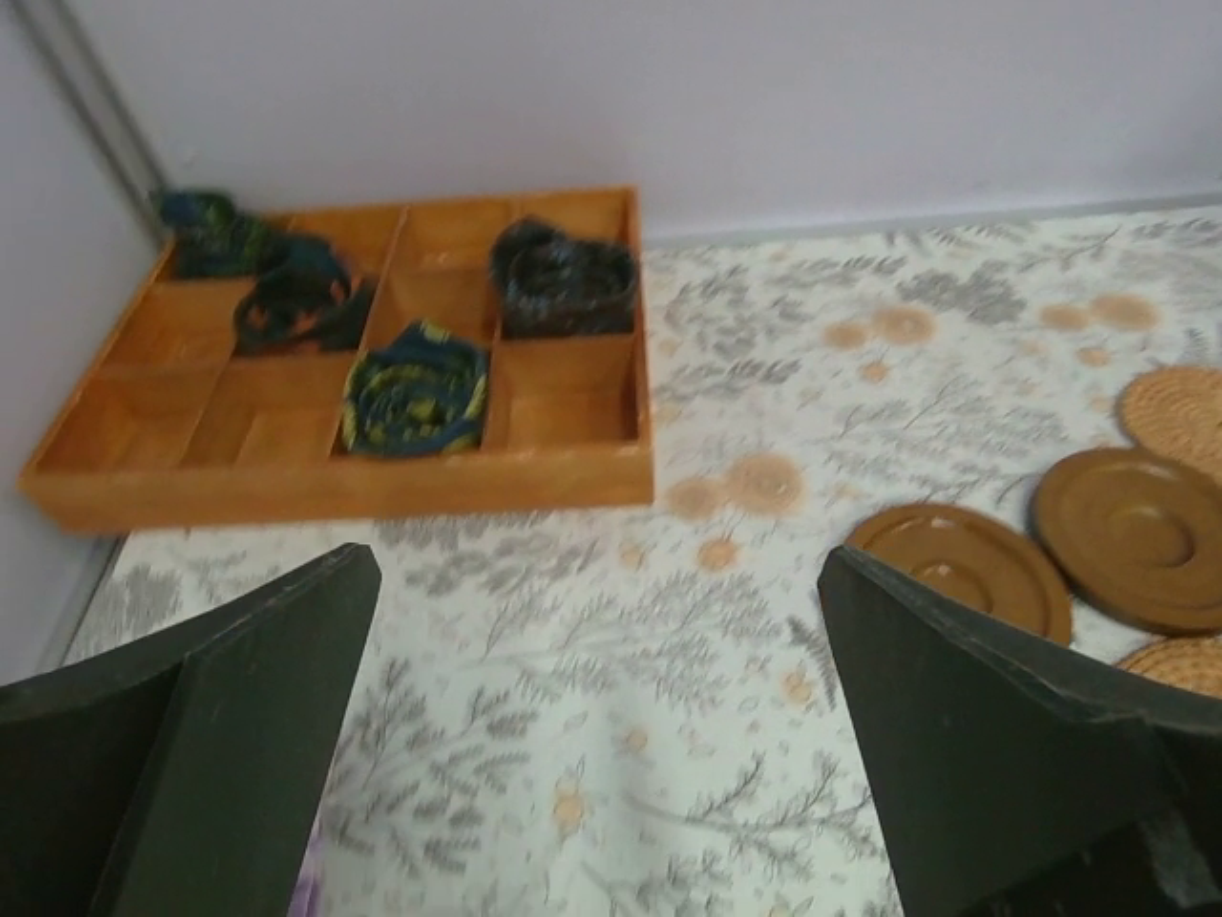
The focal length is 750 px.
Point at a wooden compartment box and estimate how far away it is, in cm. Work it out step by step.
Location: (180, 402)
Opposite edges: (84, 375), (643, 345)
Size in pixels = √((643 - 84)² + (375 - 345)²) = 560 px
Actual size ≈ 34.2 cm
Distance = focal length · actual size / size in pixels = 750 · 34.2 / 560 = 45.8 cm
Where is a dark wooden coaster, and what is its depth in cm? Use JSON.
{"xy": [965, 554], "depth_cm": 37.4}
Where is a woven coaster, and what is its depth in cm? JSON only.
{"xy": [1169, 405], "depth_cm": 43.2}
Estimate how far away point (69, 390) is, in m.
0.456
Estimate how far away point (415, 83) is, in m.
0.501
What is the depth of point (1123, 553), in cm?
36.9
